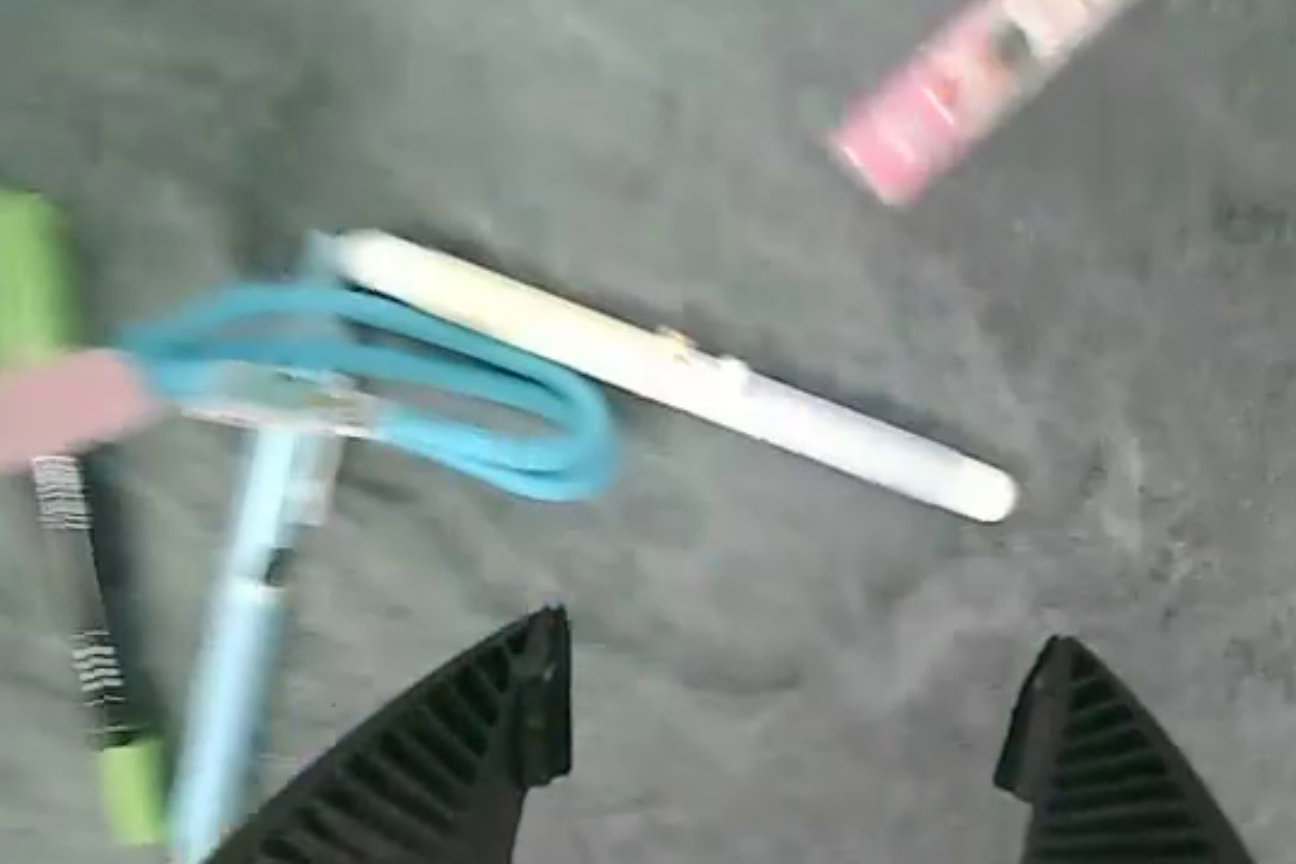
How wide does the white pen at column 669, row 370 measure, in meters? About 0.015 m across.
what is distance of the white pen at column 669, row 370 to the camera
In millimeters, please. Roughly 221 mm from the viewpoint.
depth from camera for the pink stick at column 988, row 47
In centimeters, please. Roughly 20.6 cm from the viewpoint.
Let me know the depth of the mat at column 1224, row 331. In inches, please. I'd estimate 8.9 in.
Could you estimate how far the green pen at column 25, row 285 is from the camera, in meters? Somewhere near 0.208 m.
